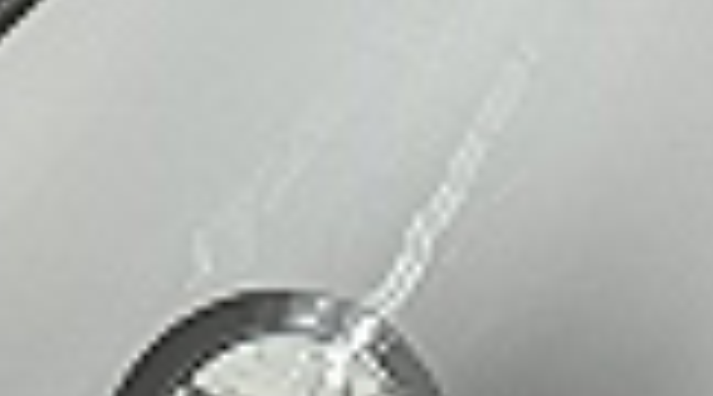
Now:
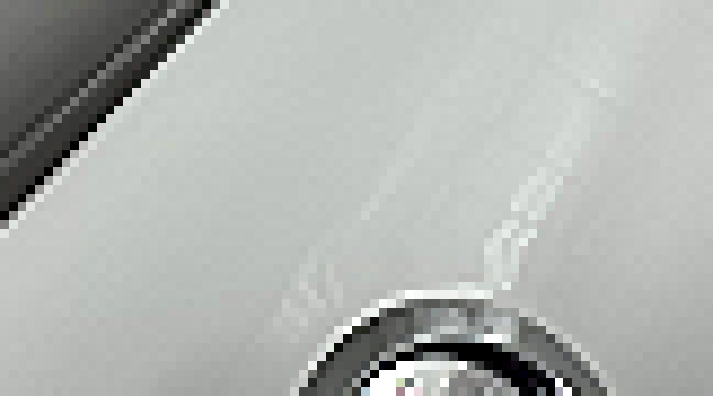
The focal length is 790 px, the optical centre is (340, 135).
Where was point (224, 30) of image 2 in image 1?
[71, 5]
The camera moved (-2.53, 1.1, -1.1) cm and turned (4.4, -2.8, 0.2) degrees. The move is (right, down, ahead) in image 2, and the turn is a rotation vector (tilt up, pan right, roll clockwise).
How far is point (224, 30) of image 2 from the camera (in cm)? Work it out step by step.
Same point in image 1: (71, 5)
Lens distortion: small
With the camera's turn undone = (71, 5) rotated by (-4.4, 2.8, -0.2) degrees = (115, 69)
Shift in x = 115 - 224 = -109 px
Pixels from centre = 115 - 340 = -225 px
Depth = (focal length * move right - pixels from centre * move ahead) / shift = (790 * (-2.53) - (-225) * (-1.1)) / (-109) = (-1998.7 - 247.5) / (-109) = -2246.2 / (-109) = 20.6 cm
